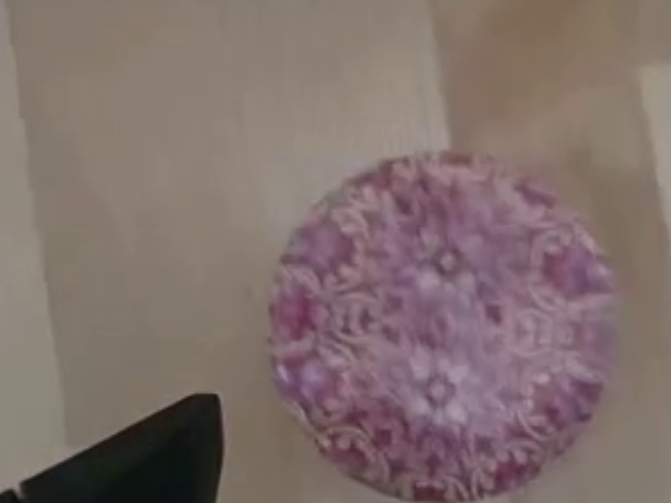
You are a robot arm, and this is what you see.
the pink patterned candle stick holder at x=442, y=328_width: 6.2 centimeters.
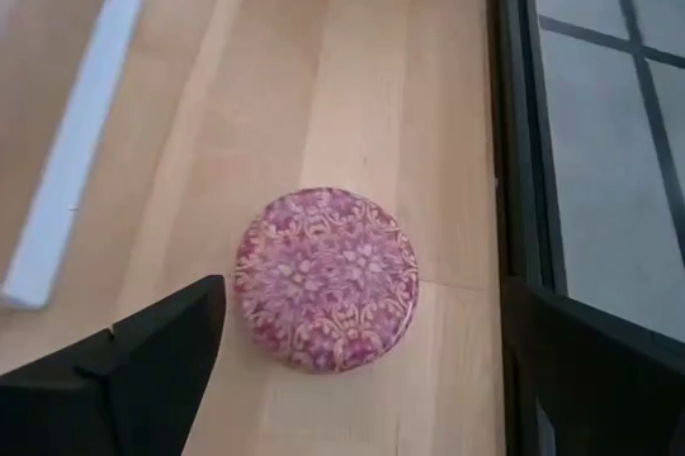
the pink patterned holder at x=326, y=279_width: 6.2 centimeters.
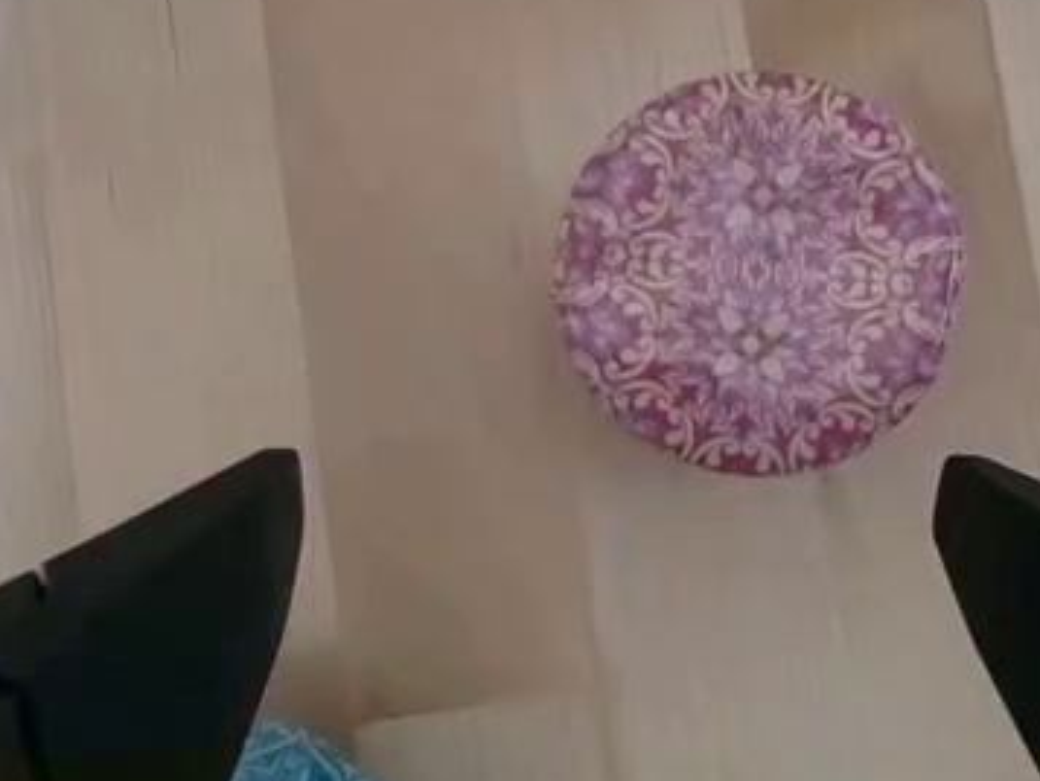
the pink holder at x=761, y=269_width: 6.0 centimeters.
